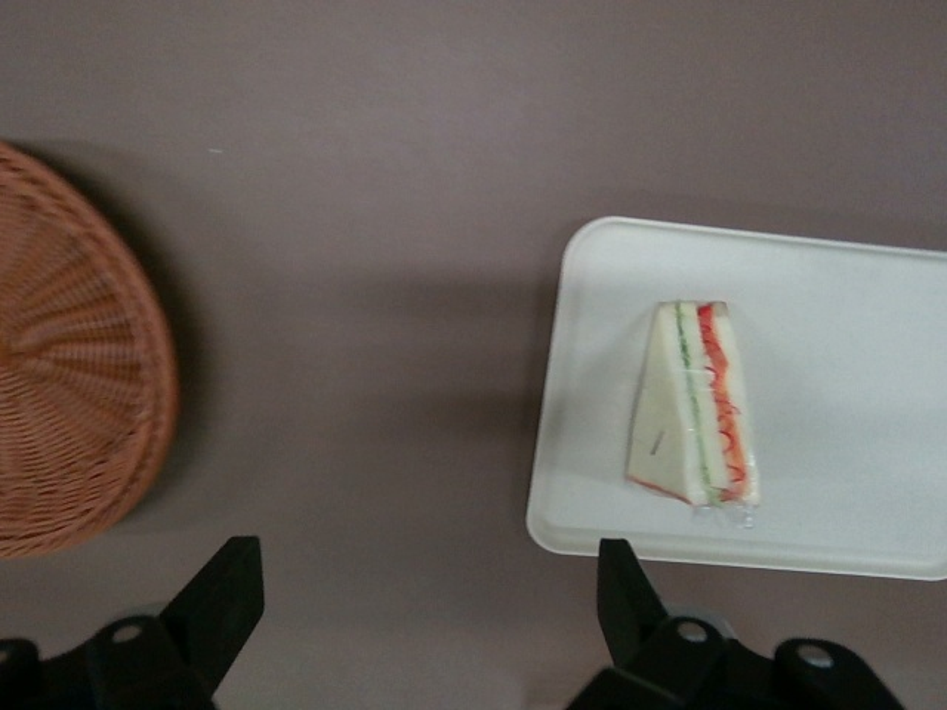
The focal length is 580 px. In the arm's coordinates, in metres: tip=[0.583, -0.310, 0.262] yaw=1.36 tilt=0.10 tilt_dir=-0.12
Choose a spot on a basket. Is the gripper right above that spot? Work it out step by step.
Basket: at (86, 351)
Spot straight below the gripper: (455, 338)
Error right in the image: about -0.259 m
Error up in the image: about -0.001 m
Image right, in the arm's axes = (cos(yaw), sin(yaw)) = (cos(1.36), sin(1.36)) = (0.209, 0.978)
Image up, in the arm's axes = (-sin(yaw), cos(yaw)) = (-0.978, 0.209)
Move = error right * image right + error up * image up = -0.259 * (0.209, 0.978) + (-0.001) * (-0.978, 0.209) = (-0.053, -0.254) m
New position = tip + move = (0.583, -0.310) + (-0.053, -0.254) = (0.530, -0.564) m
Distance to move = sqrt((-0.053)^2 + (-0.254)^2) = 0.259 m
Lined up (within 0.02 m)? 0.259 >= 0.02, so no
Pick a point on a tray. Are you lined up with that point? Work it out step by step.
Tray: at (836, 318)
Spot straight below the gripper: (455, 338)
Error right in the image: about 0.280 m
Error up in the image: about 0.012 m
Image right, in the arm's axes = (cos(yaw), sin(yaw)) = (cos(1.36), sin(1.36)) = (0.209, 0.978)
Image up, in the arm's axes = (-sin(yaw), cos(yaw)) = (-0.978, 0.209)
Move = error right * image right + error up * image up = 0.280 * (0.209, 0.978) + 0.012 * (-0.978, 0.209) = (0.047, 0.276) m
New position = tip + move = (0.583, -0.310) + (0.047, 0.276) = (0.630, -0.034) m
Distance to move = sqrt(0.047^2 + 0.276^2) = 0.280 m
Lined up (within 0.02 m)? 0.280 >= 0.02, so no
